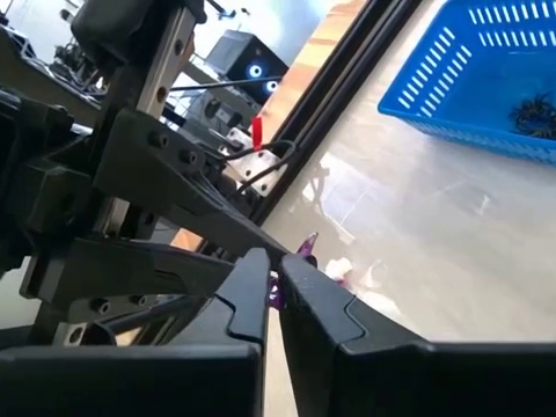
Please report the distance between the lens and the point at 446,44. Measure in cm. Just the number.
33.9
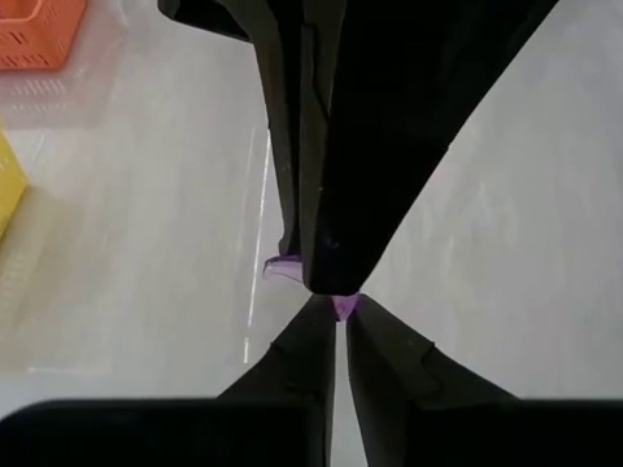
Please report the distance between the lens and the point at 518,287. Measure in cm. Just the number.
26.6
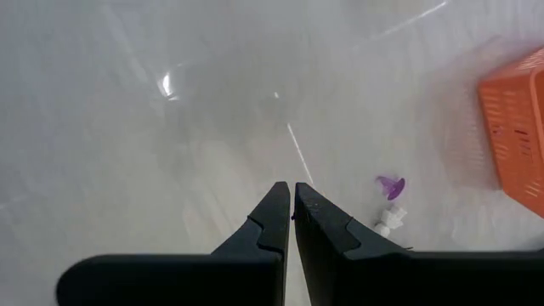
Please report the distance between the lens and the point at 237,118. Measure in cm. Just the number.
22.2
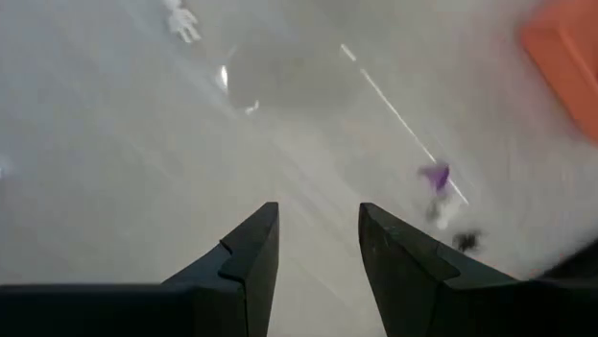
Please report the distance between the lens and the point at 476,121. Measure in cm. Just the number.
25.5
